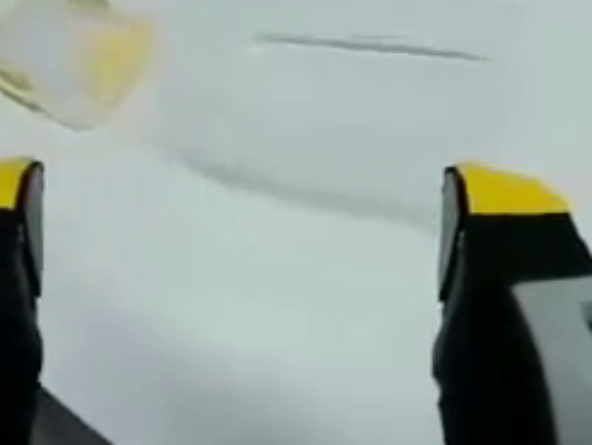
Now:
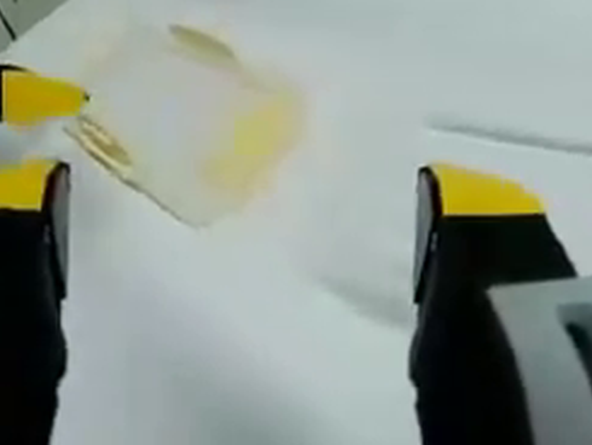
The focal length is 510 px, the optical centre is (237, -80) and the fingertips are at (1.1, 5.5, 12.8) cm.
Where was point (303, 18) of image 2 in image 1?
out of view
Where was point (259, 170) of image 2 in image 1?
[129, 83]
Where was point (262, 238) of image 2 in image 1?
[132, 131]
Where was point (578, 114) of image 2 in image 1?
[391, 24]
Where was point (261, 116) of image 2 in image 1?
[127, 43]
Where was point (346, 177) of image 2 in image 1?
[197, 81]
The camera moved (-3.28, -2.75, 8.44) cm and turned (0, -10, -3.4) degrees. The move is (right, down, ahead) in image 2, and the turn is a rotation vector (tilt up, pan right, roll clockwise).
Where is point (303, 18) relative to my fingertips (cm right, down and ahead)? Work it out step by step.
In image 1: out of view, so can't triangulate
Depth ~ 36.0 cm
Right of the camera ~ 4.8 cm
Down from the camera ~ 7.0 cm
Offset = (right, down, depth) - fingertips = (4.8, 7.0, 36.0) - (1.1, 5.5, 12.8) = (3.7, 1.5, 23.2) cm
Between the fingers? no
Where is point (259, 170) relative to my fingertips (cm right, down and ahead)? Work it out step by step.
In image 1: (129, 83)
Lens distortion: too large to triangulate
Depth ~ 25.4 cm
Right of the camera ~ 1.2 cm
Down from the camera ~ 13.6 cm
Offset = (right, down, depth) - fingertips = (1.2, 13.6, 25.4) - (1.1, 5.5, 12.8) = (0.1, 8.1, 12.6) cm
Between the fingers? no
